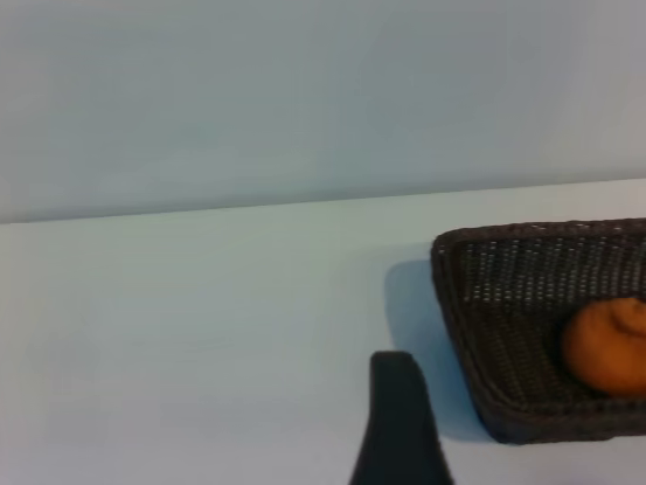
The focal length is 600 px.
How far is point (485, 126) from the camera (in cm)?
79.0
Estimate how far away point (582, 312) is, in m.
0.60
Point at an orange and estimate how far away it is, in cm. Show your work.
Pixel: (606, 347)
Edges: (603, 300), (603, 392)
Span in pixels = 392 − 300 = 92 px
Actual span ≈ 8.7 cm
Depth = focal length × actual span / span in pixels = 600 × 8.7 / 92 = 56.7 cm
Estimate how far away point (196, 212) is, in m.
0.77
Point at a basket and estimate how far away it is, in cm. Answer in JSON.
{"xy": [529, 236], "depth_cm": 62.6}
